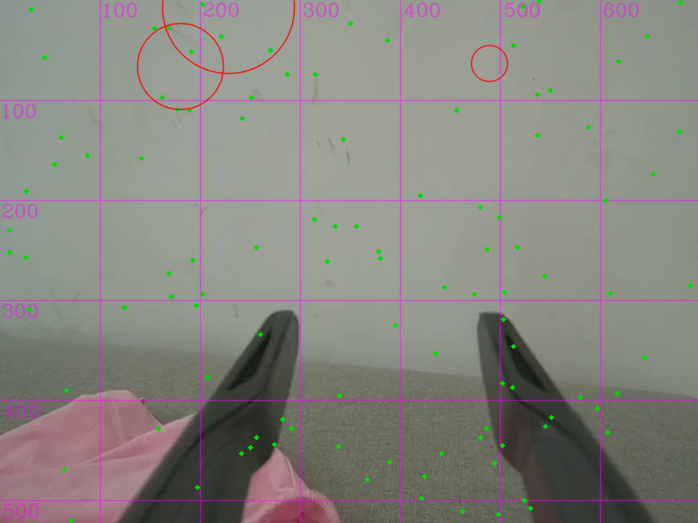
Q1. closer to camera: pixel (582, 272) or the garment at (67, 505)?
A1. garment at (67, 505)

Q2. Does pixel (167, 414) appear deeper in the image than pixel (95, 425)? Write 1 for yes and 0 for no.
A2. 1

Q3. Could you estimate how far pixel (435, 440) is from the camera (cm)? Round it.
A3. 35

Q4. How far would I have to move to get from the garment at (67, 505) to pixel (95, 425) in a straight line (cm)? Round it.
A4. 7

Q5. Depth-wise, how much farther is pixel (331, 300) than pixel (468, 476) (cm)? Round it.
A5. 27

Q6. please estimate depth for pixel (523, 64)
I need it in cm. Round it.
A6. 44

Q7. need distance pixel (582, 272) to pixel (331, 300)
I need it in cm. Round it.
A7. 29

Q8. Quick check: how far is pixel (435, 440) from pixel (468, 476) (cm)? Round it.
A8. 4

